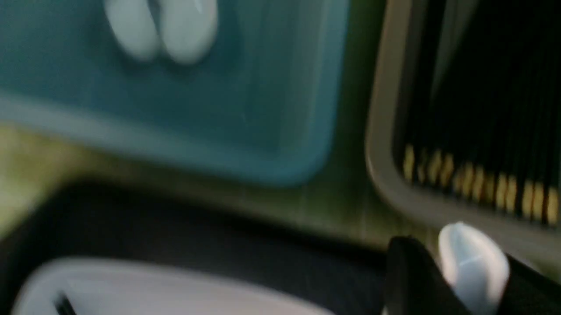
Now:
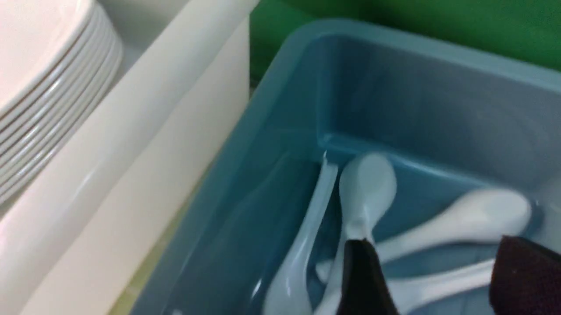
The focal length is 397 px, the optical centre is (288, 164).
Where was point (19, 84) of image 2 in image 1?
out of view
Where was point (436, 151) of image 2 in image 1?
out of view
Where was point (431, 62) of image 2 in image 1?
out of view
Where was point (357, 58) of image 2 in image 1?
out of view
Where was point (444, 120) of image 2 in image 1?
out of view
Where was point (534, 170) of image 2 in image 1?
out of view
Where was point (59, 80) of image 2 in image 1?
out of view
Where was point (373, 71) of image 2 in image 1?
out of view
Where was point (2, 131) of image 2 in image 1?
out of view
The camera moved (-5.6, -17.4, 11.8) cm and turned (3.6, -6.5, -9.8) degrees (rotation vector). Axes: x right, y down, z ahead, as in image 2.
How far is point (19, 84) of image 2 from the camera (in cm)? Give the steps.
In image 1: out of view, so can't triangulate
Depth ≈ 24.8 cm
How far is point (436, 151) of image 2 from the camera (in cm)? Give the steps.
In image 1: out of view, so can't triangulate
Depth ≈ 27.8 cm
